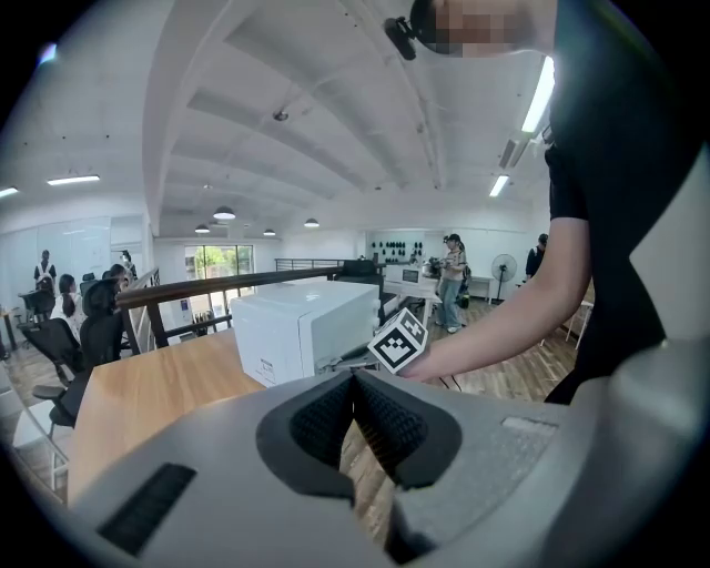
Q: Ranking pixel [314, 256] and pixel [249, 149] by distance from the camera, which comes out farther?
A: Pixel [314, 256].
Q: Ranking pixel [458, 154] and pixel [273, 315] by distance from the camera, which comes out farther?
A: Pixel [458, 154].
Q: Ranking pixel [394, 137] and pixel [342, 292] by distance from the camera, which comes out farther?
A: Pixel [394, 137].
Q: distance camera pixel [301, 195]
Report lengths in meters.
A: 5.68 m.
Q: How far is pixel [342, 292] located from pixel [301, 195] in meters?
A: 6.44 m.
